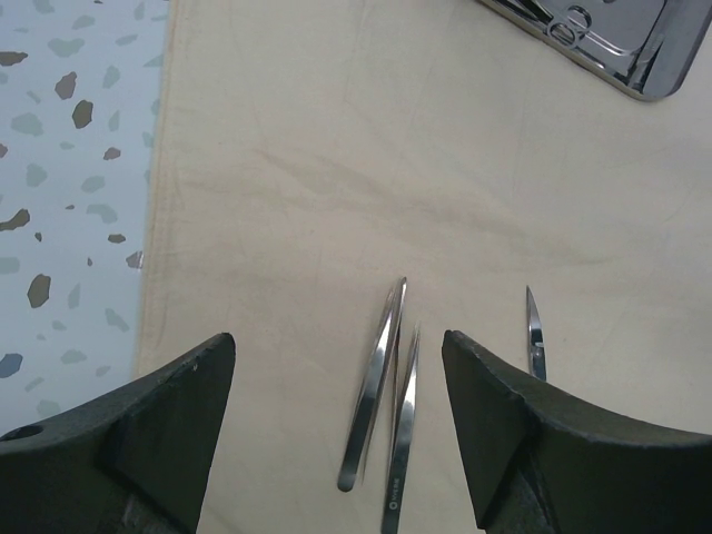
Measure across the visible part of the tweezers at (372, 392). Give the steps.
Physical span ≈ 13.6 cm
Opposite edges: (344, 491), (405, 281)
Span in the image = √((405 - 344)² + (491 - 281)²) = 219 px
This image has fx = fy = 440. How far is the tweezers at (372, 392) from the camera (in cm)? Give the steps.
Distance = focal length · physical span / span in the image = 440 · 13.6 / 219 = 27.3 cm
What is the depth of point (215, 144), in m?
0.290
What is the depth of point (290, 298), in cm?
27.9
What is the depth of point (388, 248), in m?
0.294
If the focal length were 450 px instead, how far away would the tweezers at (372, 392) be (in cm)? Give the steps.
Distance = focal length · physical span / span in the image = 450 · 13.6 / 219 = 27.9 cm
